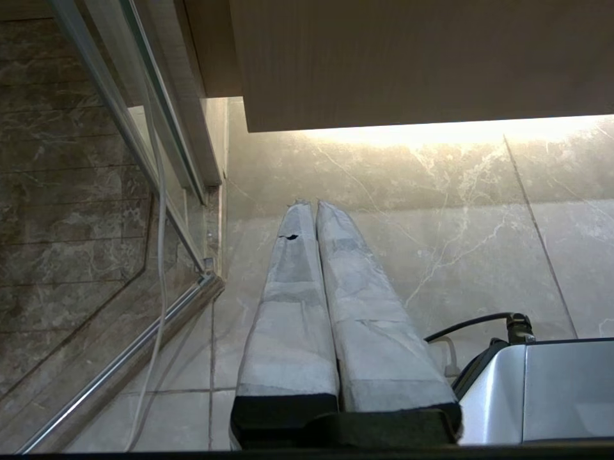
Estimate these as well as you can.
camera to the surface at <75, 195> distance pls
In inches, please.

26.6 inches

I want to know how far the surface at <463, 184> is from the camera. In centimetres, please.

73.3 centimetres

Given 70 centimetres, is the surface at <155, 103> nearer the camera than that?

yep

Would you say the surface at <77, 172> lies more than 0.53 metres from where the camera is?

yep

